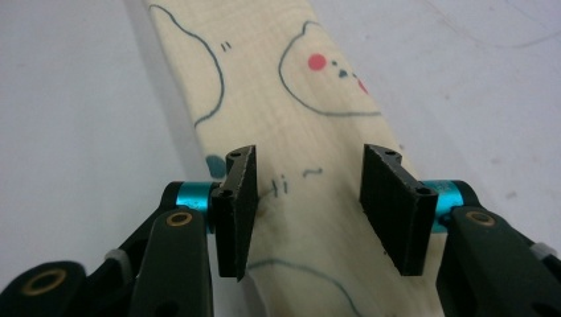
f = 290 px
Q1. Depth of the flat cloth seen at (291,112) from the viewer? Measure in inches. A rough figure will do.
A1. I'd say 5 inches.

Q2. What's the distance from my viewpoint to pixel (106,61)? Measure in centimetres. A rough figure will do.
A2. It's 15 centimetres away.

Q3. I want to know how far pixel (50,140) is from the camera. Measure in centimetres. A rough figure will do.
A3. I'd say 14 centimetres.

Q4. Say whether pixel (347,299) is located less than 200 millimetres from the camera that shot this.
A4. yep

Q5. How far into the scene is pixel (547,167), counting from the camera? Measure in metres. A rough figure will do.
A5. It's about 0.12 metres away.

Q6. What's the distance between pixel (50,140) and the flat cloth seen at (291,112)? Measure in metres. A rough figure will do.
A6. Somewhere around 0.12 metres.

